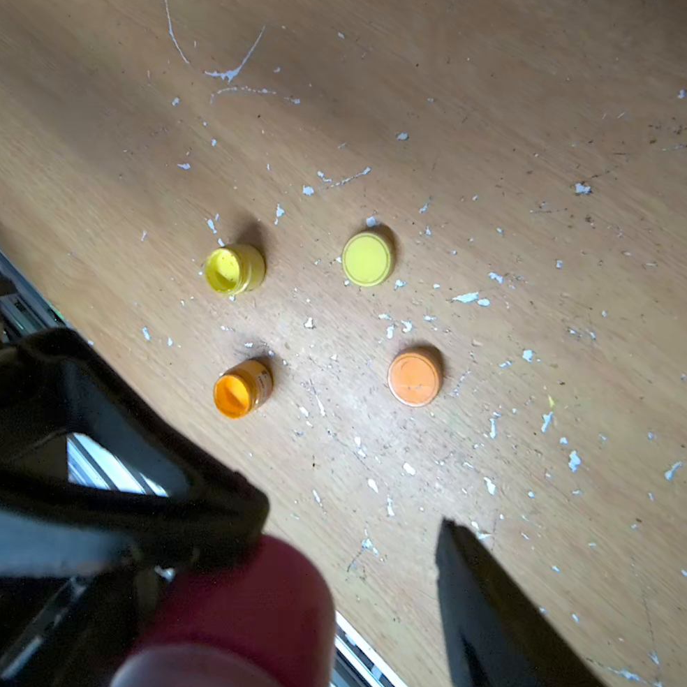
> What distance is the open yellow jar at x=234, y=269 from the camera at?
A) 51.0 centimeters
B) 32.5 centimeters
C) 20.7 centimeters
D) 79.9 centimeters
B
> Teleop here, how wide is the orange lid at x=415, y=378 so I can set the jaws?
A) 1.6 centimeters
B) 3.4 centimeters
B
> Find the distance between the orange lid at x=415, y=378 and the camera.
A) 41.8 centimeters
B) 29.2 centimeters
B
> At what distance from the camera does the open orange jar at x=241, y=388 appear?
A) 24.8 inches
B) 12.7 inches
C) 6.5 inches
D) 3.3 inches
B
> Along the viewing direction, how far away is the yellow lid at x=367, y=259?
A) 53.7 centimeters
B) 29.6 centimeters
B
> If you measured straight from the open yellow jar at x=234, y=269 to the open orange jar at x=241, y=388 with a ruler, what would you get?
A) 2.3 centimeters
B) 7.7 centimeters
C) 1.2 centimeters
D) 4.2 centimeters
B
